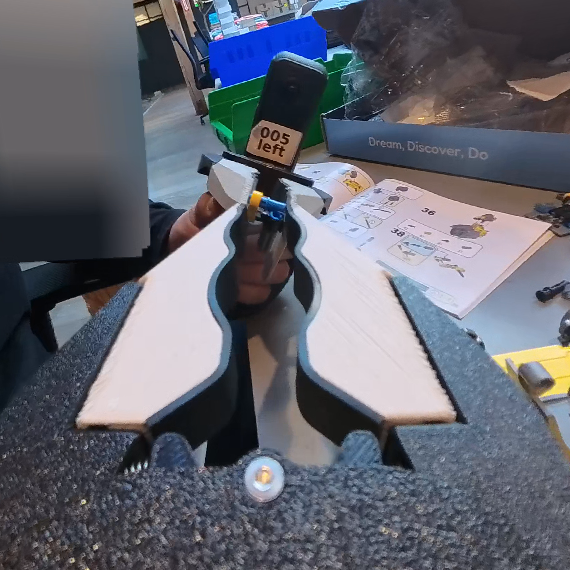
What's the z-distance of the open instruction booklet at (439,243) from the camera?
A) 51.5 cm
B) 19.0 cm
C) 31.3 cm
C
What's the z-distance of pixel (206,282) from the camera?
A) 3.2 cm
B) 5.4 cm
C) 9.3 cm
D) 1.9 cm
C
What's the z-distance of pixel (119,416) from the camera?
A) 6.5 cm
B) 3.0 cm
A
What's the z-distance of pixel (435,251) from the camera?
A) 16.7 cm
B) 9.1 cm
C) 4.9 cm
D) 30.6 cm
D
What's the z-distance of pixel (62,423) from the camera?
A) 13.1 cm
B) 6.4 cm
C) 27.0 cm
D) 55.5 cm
B
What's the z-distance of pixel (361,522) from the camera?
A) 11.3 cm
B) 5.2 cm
B
